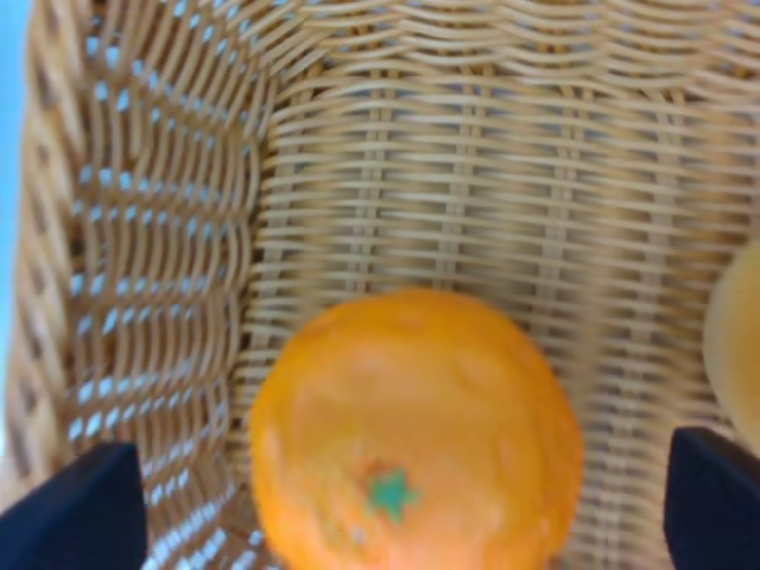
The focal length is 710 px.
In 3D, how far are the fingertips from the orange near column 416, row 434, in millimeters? Roughly 17 mm.
